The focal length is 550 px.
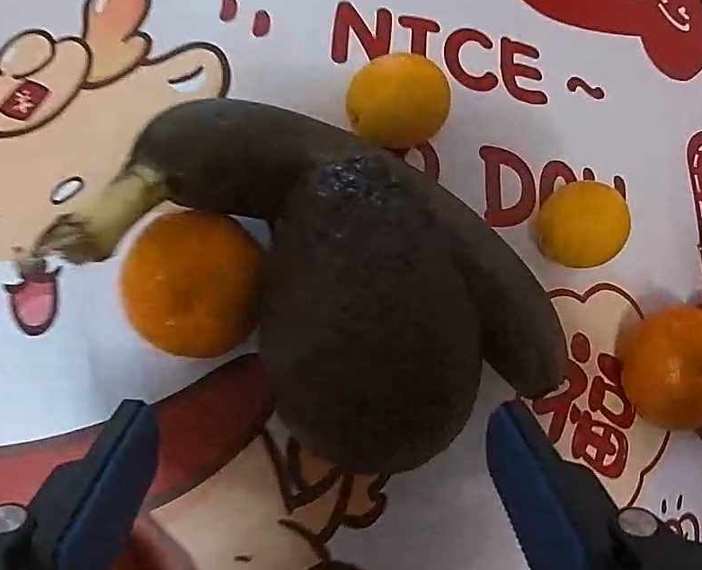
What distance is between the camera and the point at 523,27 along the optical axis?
0.710 feet

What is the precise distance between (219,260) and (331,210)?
0.103 feet

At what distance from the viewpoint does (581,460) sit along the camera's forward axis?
180 millimetres

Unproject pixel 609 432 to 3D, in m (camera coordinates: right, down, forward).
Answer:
(0.097, 0.055, 0.185)

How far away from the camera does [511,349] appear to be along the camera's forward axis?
14.7 cm

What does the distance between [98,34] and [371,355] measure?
0.508ft

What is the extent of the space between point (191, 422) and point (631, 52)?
25.4 centimetres

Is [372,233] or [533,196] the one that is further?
[533,196]

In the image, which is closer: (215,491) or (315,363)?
(315,363)

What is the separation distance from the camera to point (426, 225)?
0.420ft

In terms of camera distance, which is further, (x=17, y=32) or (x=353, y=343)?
(x=17, y=32)

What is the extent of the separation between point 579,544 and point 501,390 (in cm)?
10.4

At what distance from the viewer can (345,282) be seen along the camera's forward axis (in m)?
0.118

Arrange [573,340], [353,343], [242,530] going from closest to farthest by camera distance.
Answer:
[353,343]
[242,530]
[573,340]

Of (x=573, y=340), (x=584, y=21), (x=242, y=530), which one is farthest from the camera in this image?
(x=584, y=21)

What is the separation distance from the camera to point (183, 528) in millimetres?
147

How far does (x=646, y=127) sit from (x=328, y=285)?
190 millimetres

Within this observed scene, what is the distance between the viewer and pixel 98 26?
0.571 ft

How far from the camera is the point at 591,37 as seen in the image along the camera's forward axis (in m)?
0.226

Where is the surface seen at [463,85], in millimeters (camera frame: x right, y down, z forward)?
(44, -77, 201)

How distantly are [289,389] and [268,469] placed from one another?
0.046 metres

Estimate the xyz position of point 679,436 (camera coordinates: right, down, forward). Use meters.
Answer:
(0.136, 0.063, 0.192)

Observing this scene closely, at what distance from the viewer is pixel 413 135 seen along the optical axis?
17.3 cm
